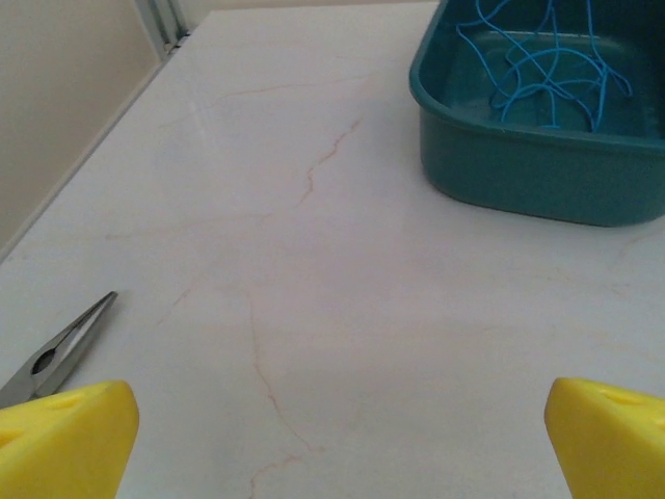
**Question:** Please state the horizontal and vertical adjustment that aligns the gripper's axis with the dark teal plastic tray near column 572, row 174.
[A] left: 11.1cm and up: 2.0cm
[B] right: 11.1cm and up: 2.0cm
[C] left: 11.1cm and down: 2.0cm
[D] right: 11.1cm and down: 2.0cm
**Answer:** [B] right: 11.1cm and up: 2.0cm

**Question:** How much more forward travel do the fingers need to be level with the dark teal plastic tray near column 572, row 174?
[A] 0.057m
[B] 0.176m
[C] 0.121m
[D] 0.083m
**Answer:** [C] 0.121m

